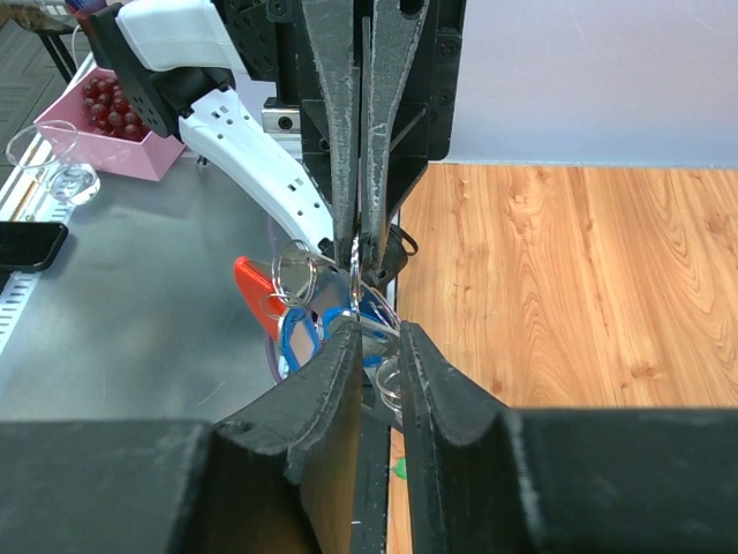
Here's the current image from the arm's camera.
<question>Given pixel 528,31 and pixel 629,399, return the one closer to the camera.</question>
<answer>pixel 629,399</answer>
<question>Given pixel 1,32 and pixel 484,316, return the one closer to the camera.</question>
<answer>pixel 484,316</answer>
<question>Given pixel 599,237 and pixel 400,523, return the one closer to the camera.</question>
<answer>pixel 400,523</answer>
